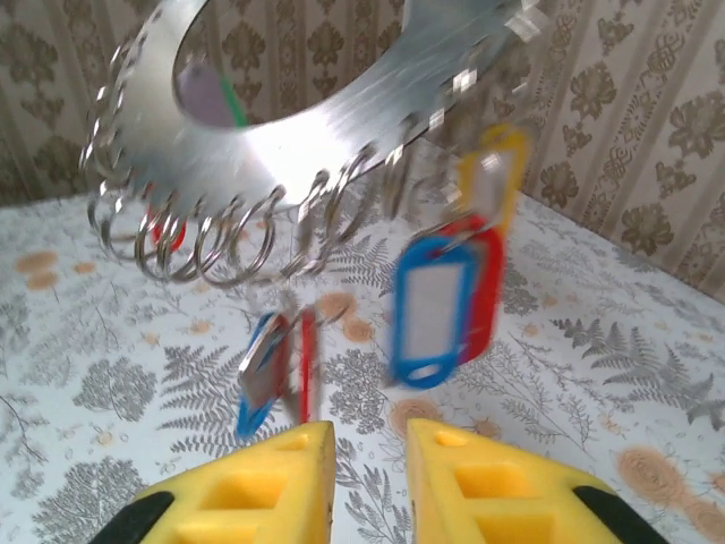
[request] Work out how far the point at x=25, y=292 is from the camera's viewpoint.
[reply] 17.0in.
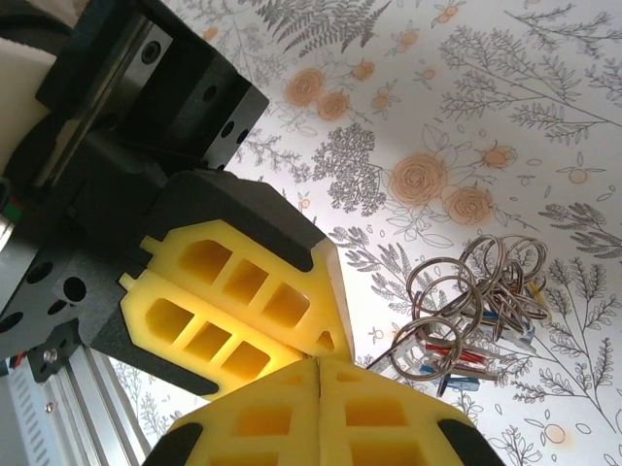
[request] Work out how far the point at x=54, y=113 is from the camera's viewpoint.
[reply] 3.6in.
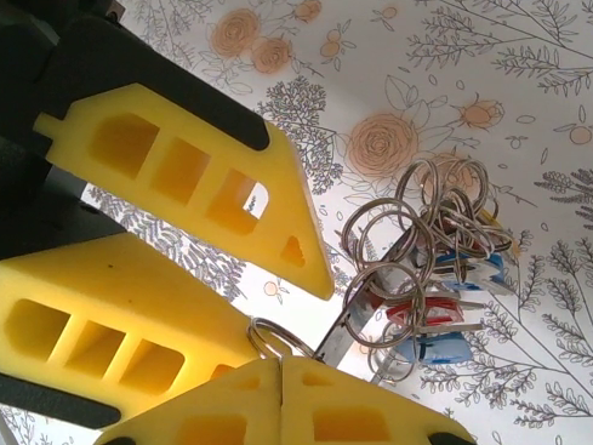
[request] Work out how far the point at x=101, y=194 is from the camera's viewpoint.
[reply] 13.8in.
